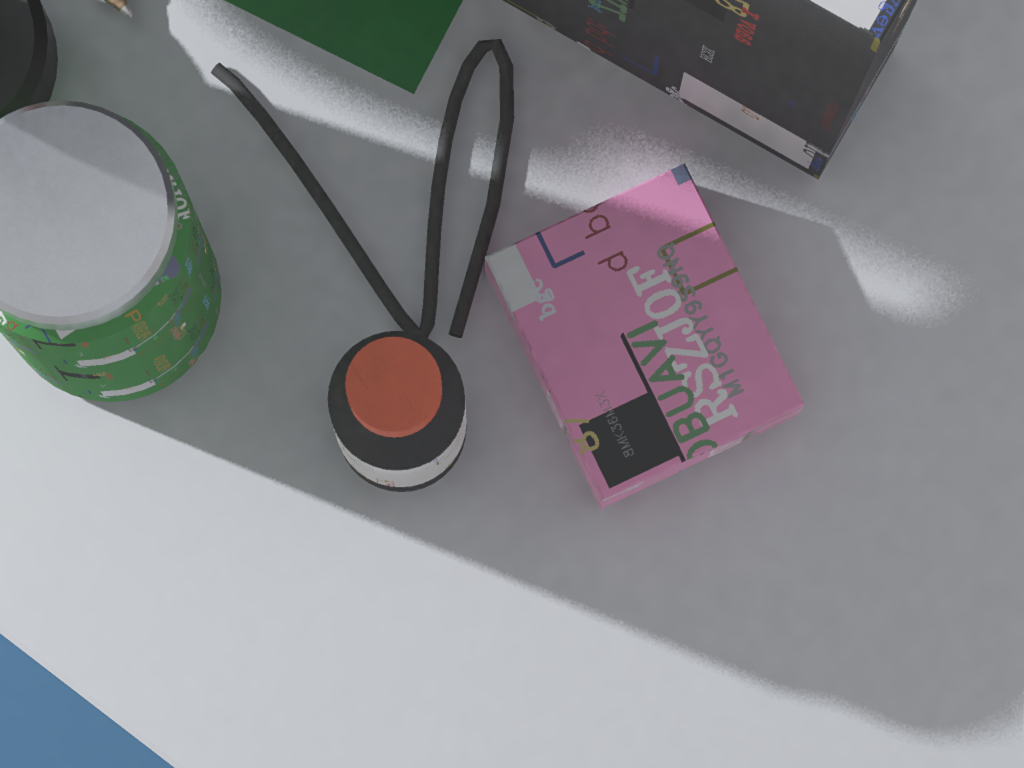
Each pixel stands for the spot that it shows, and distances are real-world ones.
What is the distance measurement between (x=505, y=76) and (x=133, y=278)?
0.677 ft

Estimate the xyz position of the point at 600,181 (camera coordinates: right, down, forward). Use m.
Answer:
(0.031, -0.070, 1.174)

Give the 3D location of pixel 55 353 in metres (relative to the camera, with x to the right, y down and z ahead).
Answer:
(-0.142, -0.009, 1.056)

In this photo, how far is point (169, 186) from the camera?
1.02m

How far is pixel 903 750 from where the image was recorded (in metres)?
1.15

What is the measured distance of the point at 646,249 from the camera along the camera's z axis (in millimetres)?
1142

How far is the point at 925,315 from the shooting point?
3.832 ft

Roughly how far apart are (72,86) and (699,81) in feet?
0.72

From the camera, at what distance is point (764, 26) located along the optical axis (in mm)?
1035

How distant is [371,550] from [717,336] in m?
0.14

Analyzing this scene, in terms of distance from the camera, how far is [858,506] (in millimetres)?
1158

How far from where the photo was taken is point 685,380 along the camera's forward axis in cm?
113.6

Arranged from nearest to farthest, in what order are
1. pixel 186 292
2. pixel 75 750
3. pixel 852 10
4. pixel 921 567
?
pixel 852 10 < pixel 186 292 < pixel 921 567 < pixel 75 750

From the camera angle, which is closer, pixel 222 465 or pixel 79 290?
pixel 79 290

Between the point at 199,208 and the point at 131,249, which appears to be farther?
the point at 199,208

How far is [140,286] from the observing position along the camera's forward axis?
1.02 m

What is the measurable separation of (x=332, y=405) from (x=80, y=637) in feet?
0.44
